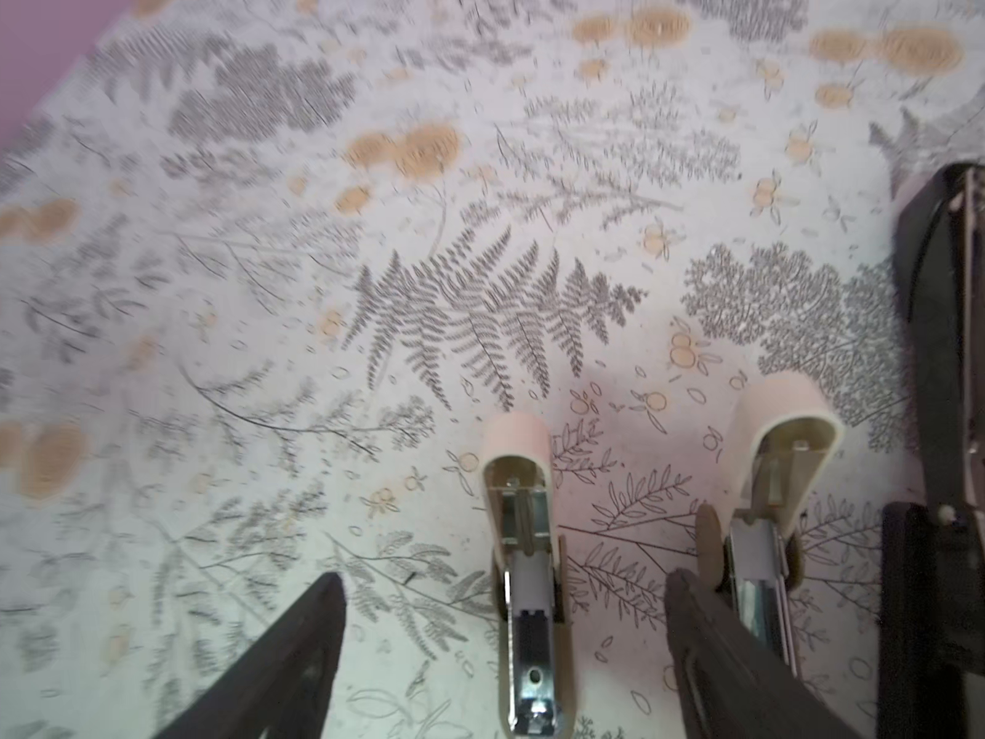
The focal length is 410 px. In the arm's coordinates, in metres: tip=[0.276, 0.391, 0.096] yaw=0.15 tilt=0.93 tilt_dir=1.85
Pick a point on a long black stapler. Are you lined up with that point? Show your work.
Long black stapler: at (971, 635)
Spot straight below the gripper: (530, 587)
Gap right in the image ≈ 0.130 m
Gap up in the image ≈ -0.012 m
Image right, in the arm's axes = (cos(yaw), sin(yaw)) = (cos(0.15), sin(0.15)) = (0.989, 0.149)
Image up, in the arm's axes = (-sin(yaw), cos(yaw)) = (-0.149, 0.989)
Move = gap right × image right + gap up × image up = 0.130 × (0.989, 0.149) + (-0.012) × (-0.149, 0.989) = (0.130, 0.008) m
Target = tip + move = (0.276, 0.391) + (0.130, 0.008) = (0.406, 0.399) m
Distance to move = √(0.130² + 0.008²) = 0.130 m
Lined up (within 0.02 m)? 0.130 ≥ 0.02, so no
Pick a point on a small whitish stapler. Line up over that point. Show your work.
Small whitish stapler: at (535, 704)
Spot straight below the gripper: (530, 587)
Gap right in the image ≈ -0.001 m
Gap up in the image ≈ -0.032 m
Image right, in the arm's axes = (cos(yaw), sin(yaw)) = (cos(0.15), sin(0.15)) = (0.989, 0.149)
Image up, in the arm's axes = (-sin(yaw), cos(yaw)) = (-0.149, 0.989)
Move = gap right × image right + gap up × image up = -0.001 × (0.989, 0.149) + (-0.032) × (-0.149, 0.989) = (0.004, -0.032) m
Target = tip + move = (0.276, 0.391) + (0.004, -0.032) = (0.280, 0.359) m
Distance to move = √(0.004² + (-0.032)²) = 0.032 m
Lined up already (within 0.02 m)? 0.032 ≥ 0.02, so no
